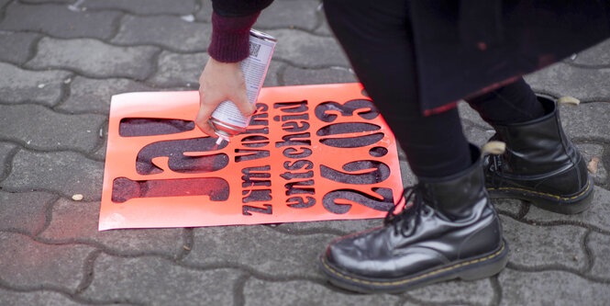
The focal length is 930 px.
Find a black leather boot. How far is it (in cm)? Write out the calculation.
Position in the image: (425, 240)
Opposite edges: (329, 277), (494, 210)
Size in pixels = √((494 − 329)² + (277 − 210)²) = 178 px
Actual size ≈ 26.4 cm
Depth = focal length × actual size ÷ size in pixels = 930 × 26.4 ÷ 178 = 137.9 cm
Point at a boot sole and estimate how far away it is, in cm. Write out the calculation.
Position in the image: (421, 277)
Opposite edges: (333, 283), (505, 265)
Size in pixels = √((505 − 333)² + (283 − 265)²) = 173 px
Actual size ≈ 25.9 cm
Depth = focal length × actual size ÷ size in pixels = 930 × 25.9 ÷ 173 = 139.2 cm
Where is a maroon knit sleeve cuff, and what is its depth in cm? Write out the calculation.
Position in the image: (230, 37)
Opposite edges: (218, 61), (244, 16)
Size in pixels = √((244 − 218)² + (61 − 16)²) = 52 px
Actual size ≈ 8.0 cm
Depth = focal length × actual size ÷ size in pixels = 930 × 8.0 ÷ 52 = 143.1 cm
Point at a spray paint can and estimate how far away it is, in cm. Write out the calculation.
Position in the image: (254, 83)
Opposite edges: (219, 143), (269, 35)
Size in pixels = √((269 − 219)² + (143 − 35)²) = 119 px
Actual size ≈ 19.5 cm
Depth = focal length × actual size ÷ size in pixels = 930 × 19.5 ÷ 119 = 152.4 cm
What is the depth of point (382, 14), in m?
1.236
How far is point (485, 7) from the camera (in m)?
1.201
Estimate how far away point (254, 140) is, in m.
1.697
